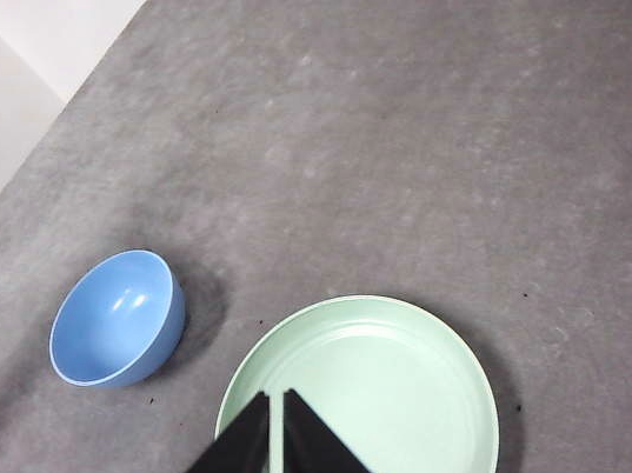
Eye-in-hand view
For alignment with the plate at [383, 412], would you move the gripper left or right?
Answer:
right
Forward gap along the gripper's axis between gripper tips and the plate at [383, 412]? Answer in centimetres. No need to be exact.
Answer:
about 21 centimetres
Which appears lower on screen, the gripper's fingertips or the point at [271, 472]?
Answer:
the point at [271, 472]
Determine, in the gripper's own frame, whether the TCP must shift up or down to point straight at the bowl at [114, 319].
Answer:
down
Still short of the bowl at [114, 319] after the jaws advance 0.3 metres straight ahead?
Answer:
yes
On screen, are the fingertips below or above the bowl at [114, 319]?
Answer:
below
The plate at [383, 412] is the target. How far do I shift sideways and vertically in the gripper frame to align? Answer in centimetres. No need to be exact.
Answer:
right: 8 centimetres, down: 15 centimetres
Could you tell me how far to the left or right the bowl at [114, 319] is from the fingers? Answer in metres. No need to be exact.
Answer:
left: 0.16 metres
